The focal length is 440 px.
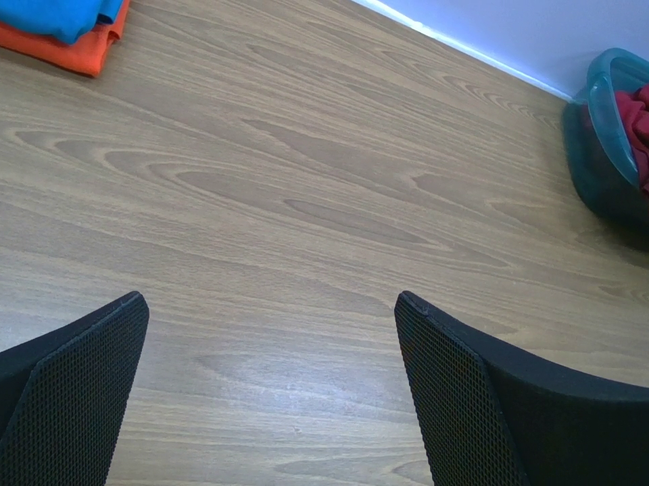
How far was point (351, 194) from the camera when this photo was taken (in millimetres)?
432

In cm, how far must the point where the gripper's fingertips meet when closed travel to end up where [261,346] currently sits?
20.0

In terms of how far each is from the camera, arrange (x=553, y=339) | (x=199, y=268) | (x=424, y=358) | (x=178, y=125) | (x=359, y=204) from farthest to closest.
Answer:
(x=553, y=339) → (x=359, y=204) → (x=178, y=125) → (x=199, y=268) → (x=424, y=358)

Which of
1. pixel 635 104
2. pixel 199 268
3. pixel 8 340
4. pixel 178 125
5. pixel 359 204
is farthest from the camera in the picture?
pixel 635 104

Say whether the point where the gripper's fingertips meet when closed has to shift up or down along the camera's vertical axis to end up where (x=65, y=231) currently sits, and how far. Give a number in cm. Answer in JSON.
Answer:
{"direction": "up", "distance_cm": 2.9}

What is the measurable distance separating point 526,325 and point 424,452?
7.39 inches

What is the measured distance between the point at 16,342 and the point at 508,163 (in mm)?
545

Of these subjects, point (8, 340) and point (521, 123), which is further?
point (521, 123)

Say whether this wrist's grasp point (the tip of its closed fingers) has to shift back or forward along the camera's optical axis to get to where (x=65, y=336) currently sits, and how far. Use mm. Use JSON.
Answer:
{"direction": "back", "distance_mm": 50}

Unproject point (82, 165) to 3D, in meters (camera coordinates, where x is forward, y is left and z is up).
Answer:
(0.323, 0.186, 0.060)

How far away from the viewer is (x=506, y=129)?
59.1 cm

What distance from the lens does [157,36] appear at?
399 mm

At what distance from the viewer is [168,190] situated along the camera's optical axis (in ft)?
1.14

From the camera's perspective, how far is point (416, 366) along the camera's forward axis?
5.13 inches

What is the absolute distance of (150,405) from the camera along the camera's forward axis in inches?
11.21

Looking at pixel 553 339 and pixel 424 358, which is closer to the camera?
pixel 424 358

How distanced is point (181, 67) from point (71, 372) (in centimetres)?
36.7

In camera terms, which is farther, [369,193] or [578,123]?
[578,123]

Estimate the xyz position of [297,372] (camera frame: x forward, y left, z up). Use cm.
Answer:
(34.1, 2.2, -10.2)

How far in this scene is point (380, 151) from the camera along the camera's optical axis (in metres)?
0.47

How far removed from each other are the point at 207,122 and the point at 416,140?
9.40 inches

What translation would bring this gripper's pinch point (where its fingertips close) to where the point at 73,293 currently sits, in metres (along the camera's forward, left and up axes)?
(0.140, 0.155, -0.014)

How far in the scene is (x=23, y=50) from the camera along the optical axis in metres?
0.32

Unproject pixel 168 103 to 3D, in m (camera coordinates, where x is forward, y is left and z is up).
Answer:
(0.377, 0.138, 0.123)

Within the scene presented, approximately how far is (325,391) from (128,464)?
15.0cm

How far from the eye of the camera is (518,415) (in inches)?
2.92
